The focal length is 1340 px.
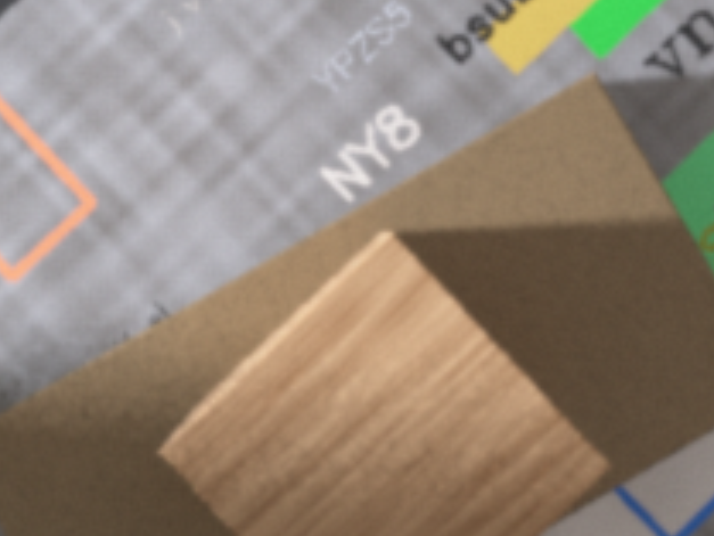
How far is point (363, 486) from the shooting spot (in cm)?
21.2

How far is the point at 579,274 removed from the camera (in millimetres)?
261

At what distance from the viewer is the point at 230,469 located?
21.1 cm

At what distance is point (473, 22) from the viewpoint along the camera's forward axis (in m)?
0.28

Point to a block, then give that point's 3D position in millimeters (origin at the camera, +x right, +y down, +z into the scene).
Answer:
[384,459], at (4, 29, 212)

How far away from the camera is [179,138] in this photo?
0.28 metres

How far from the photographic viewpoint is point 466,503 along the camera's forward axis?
21.2cm

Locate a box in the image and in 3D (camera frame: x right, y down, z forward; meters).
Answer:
[510,250], at (0.030, -0.003, 0.261)

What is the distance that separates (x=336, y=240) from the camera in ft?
0.85
